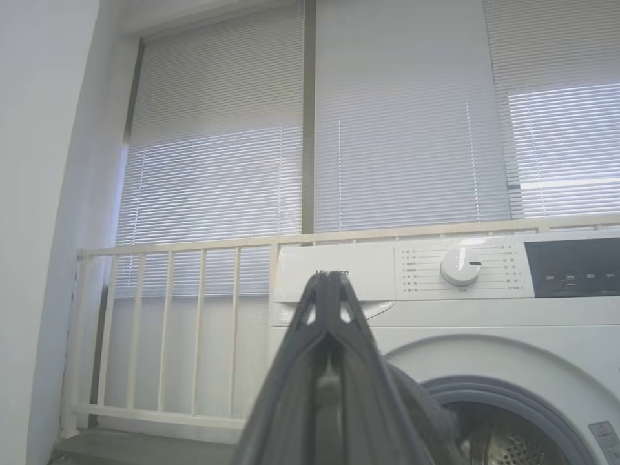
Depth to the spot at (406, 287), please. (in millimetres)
The spot at (406, 287) sits about 444 mm away.
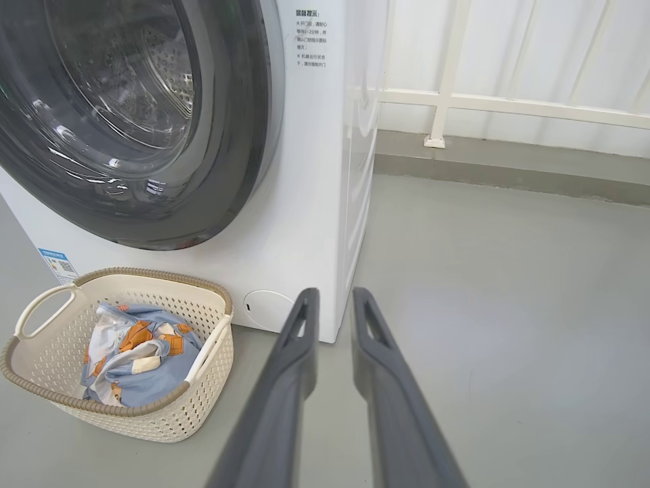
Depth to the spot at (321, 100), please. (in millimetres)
The spot at (321, 100) sits about 335 mm away.
